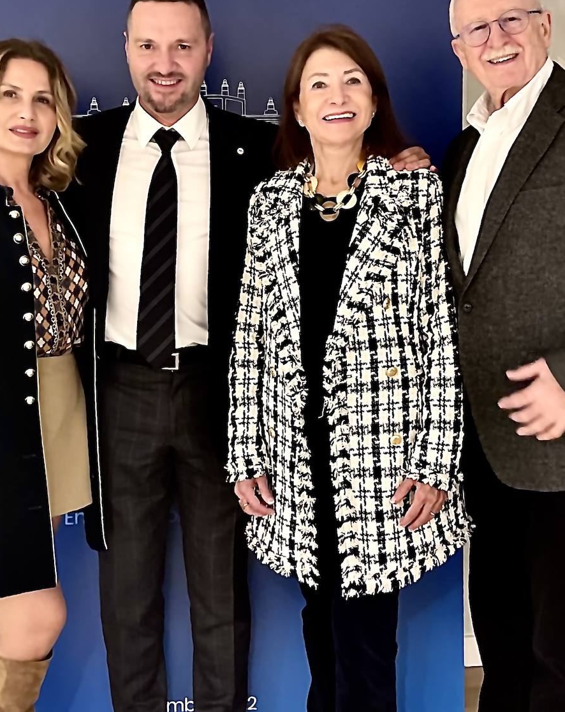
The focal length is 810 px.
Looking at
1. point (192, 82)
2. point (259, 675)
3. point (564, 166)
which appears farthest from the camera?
point (259, 675)

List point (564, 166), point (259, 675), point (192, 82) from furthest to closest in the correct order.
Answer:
point (259, 675) > point (192, 82) > point (564, 166)

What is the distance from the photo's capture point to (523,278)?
5.92 feet

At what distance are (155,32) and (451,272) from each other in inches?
37.7

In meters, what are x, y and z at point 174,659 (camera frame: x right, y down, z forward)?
(-0.33, 0.92, 2.46)

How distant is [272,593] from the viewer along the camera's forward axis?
2460mm

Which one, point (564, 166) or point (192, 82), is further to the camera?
point (192, 82)

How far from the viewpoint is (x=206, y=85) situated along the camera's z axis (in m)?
2.30

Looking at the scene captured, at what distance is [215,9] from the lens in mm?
2254

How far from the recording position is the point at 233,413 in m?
1.98

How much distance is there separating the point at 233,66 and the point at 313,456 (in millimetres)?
1156

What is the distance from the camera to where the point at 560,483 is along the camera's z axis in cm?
181

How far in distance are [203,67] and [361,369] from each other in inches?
36.3

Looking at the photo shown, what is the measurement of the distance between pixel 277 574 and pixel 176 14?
5.19 ft

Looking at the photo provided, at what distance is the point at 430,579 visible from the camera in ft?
8.09

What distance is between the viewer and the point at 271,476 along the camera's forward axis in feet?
6.49

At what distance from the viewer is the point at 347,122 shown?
73.7 inches

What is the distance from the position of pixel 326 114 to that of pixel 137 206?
560mm

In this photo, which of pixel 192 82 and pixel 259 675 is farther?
pixel 259 675

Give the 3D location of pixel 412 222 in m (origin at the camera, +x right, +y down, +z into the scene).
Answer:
(0.30, -0.31, 1.86)

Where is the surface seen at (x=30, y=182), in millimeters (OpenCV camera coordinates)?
(-646, -446, 2054)

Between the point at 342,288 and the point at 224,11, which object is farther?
the point at 224,11

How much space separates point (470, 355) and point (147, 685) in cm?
129
